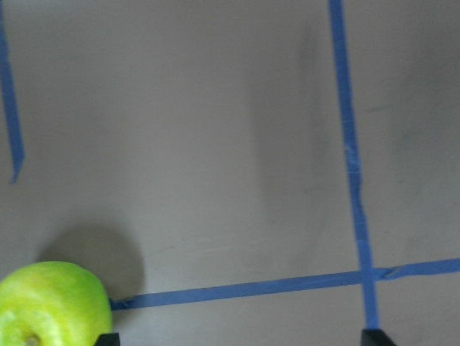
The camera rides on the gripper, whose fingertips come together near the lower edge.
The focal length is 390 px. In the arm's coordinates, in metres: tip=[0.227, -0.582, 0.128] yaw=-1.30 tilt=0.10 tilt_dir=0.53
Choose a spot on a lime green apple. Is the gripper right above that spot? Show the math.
Lime green apple: at (42, 320)
Where the gripper would land: (231, 274)
Error right in the image ≈ -0.119 m
Error up in the image ≈ -0.016 m
Image right, in the arm's axes = (cos(yaw), sin(yaw)) = (cos(-1.30), sin(-1.30)) = (0.267, -0.964)
Image up, in the arm's axes = (-sin(yaw), cos(yaw)) = (0.964, 0.267)
Move = error right · image right + error up · image up = -0.119 · (0.267, -0.964) + (-0.016) · (0.964, 0.267) = (-0.047, 0.110) m
Goal = tip + move = (0.227, -0.582) + (-0.047, 0.110) = (0.180, -0.472) m
Distance to move = √((-0.047)² + 0.110²) = 0.120 m
Lined up (within 0.02 m)? 0.120 ≥ 0.02, so no
